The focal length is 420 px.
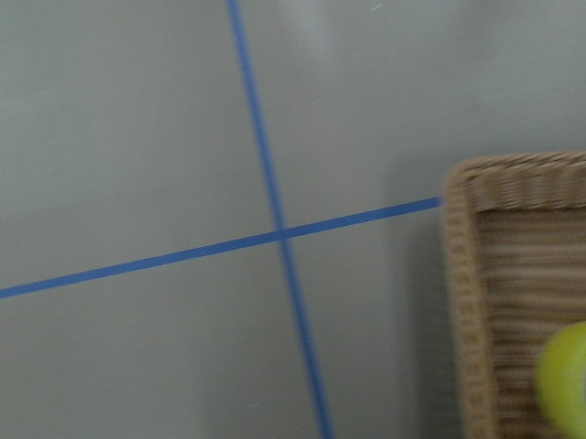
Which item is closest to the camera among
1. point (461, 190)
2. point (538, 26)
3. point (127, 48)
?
point (461, 190)

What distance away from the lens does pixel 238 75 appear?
47.8cm

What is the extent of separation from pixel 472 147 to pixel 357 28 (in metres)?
0.182

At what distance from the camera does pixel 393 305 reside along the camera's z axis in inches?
15.74

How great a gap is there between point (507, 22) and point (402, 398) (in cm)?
39.9

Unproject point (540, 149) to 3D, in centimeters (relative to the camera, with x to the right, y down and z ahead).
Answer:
(24.4, -7.1, 41.8)

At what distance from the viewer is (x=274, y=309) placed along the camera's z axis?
0.421 m

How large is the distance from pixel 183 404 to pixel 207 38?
39.9 centimetres

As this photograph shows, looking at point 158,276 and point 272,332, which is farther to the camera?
point 158,276

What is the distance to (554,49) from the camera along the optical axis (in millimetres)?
437

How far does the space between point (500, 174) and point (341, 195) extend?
0.147 metres

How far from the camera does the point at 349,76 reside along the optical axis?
0.460 meters

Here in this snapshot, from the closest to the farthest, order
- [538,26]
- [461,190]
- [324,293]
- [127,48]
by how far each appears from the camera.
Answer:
[461,190] → [324,293] → [538,26] → [127,48]

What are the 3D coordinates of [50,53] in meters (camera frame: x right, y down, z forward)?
(-0.295, -0.205, 0.516)

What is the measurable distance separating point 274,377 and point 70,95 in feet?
1.304

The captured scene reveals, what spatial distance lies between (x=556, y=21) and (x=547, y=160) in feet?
0.648

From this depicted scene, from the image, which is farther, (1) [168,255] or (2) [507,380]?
(1) [168,255]

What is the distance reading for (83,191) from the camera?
18.67 inches

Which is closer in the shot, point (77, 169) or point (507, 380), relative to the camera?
point (507, 380)

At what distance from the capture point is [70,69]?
0.508m

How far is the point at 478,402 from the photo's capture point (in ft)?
1.042

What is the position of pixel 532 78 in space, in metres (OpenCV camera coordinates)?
(0.245, -0.147, 0.434)

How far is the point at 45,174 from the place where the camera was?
485 millimetres
